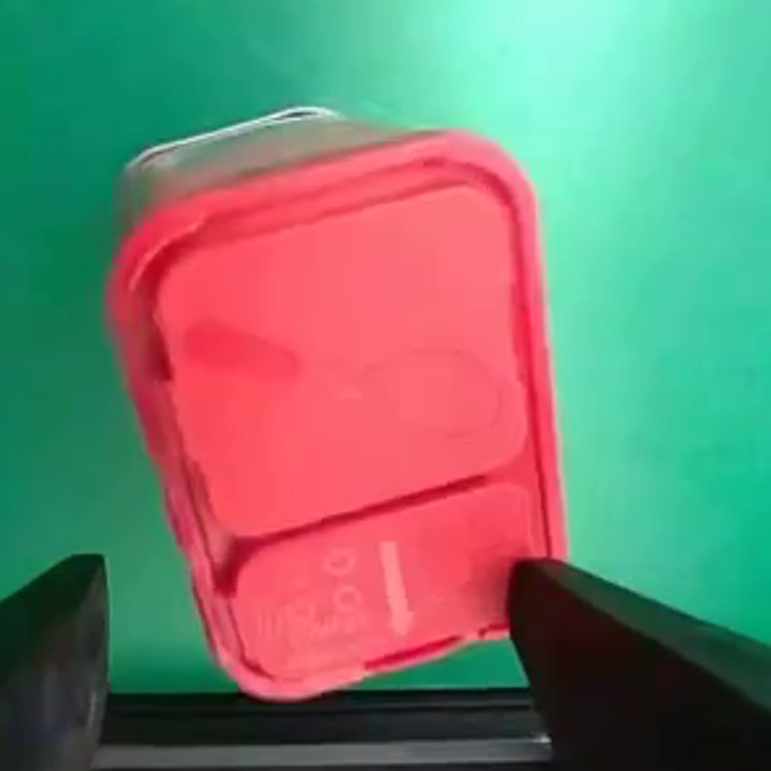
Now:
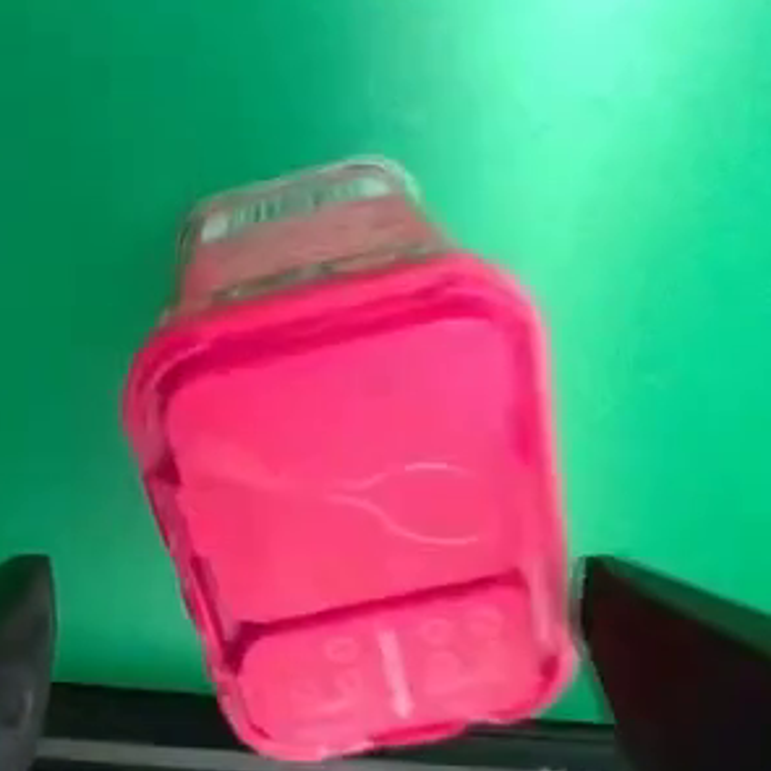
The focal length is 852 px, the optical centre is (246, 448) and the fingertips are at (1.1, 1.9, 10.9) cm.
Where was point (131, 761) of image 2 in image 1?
[139, 765]
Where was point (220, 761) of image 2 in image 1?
[225, 759]
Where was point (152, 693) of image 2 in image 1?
[139, 697]
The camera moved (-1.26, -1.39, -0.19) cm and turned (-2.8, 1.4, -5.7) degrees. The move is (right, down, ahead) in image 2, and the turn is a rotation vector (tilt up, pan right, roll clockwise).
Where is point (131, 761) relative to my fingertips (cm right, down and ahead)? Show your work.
Match in image 1: (139, 765)
Lens distortion: small
Corrected for the turn = (139, 765) rotated by (2.8, -1.4, 5.7) degrees = (91, 707)
Shift in y = 707 - 761 = -54 px
Pixels from centre = 707 - 448 = 259 px
Depth = (focal length * move down - pixels from centre * move ahead) / shift = (852 * (-1.39) - 259 * (-0.19)) / (-54) = (-1184.28 - (-49.21)) / (-54) = -1135.07 / (-54) = 21.0 cm
Right of the camera = (x - centre x) * depth / focal length = (131 - 246) * 21.0 / 852 = -2.8 cm
Down from the camera = (y - centre y) * depth / focal length = (761 - 448) * 21.0 / 852 = 7.7 cm
From the fingertips = (right, down, depth) - fingertips = (-2.8, 7.7, 21.0) - (1.1, 1.9, 10.9) = (-3.9, 5.8, 10.1) cm
Between the fingers? no
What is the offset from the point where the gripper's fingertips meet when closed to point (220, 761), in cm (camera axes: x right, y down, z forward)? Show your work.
Match in image 1: (225, 759)
Lens distortion: small
Corrected for the turn = (225, 759) rotated by (2.8, -1.4, 5.7) degrees = (176, 708)
Shift in y = 708 - 761 = -53 px
Pixels from centre = 708 - 448 = 260 px
Depth = (focal length * move down - pixels from centre * move ahead) / shift = (852 * (-1.39) - 260 * (-0.19)) / (-53) = (-1184.28 - (-49.4)) / (-53) = -1134.88 / (-53) = 21.4 cm
Right of the camera = (x - centre x) * depth / focal length = (220 - 246) * 21.4 / 852 = -0.7 cm
Down from the camera = (y - centre y) * depth / focal length = (761 - 448) * 21.4 / 852 = 7.9 cm
From the fingertips = (right, down, depth) - fingertips = (-0.7, 7.9, 21.4) - (1.1, 1.9, 10.9) = (-1.8, 6.0, 10.5) cm
Between the fingers? no
